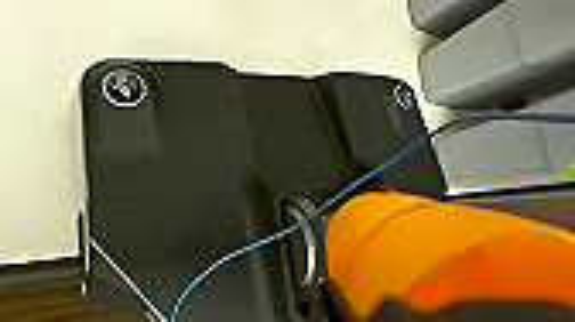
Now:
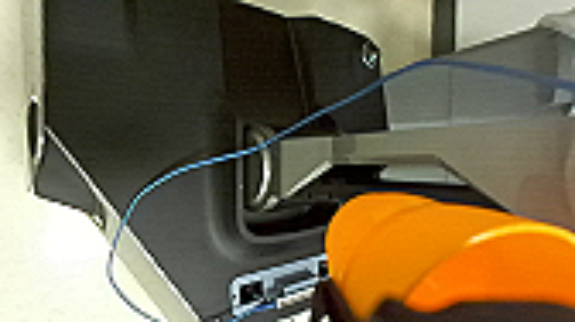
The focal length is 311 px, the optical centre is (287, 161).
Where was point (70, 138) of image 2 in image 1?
[113, 248]
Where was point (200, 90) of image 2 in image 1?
[232, 172]
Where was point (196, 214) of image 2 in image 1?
[244, 305]
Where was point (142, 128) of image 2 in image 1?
[180, 222]
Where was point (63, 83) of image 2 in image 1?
[104, 194]
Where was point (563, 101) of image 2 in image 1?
out of view
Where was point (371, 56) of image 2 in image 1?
[405, 96]
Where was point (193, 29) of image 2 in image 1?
[219, 113]
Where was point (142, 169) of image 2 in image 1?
[183, 266]
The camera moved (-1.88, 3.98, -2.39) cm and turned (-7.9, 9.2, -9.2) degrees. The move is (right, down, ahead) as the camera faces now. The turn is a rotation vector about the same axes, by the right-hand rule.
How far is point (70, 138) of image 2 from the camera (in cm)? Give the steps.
In image 1: (113, 248)
Lens distortion: small
Without the rotation = (113, 248) rotated by (7.9, -9.2, 9.2) degrees = (36, 175)
Shift in y = 175 - 138 = 37 px
Pixels from centre = 175 - 161 = 14 px
Depth = (focal length × move down - pixels from centre × move ahead) / shift = (311 × 3.98 - 14 × (-2.39)) / 37 = (1237.78 - (-33.46)) / 37 = 1271.24 / 37 = 34.4 cm
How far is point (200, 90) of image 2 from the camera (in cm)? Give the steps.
In image 1: (232, 172)
Lens distortion: small
Without the rotation = (232, 172) rotated by (7.9, -9.2, 9.2) degrees = (181, 115)
Shift in y = 115 - 90 = 25 px
Pixels from centre = 115 - 161 = -46 px
Depth = (focal length × move down - pixels from centre × move ahead) / shift = (311 × 3.98 - (-46) × (-2.39)) / 25 = (1237.78 - 109.94) / 25 = 1127.84 / 25 = 45.1 cm
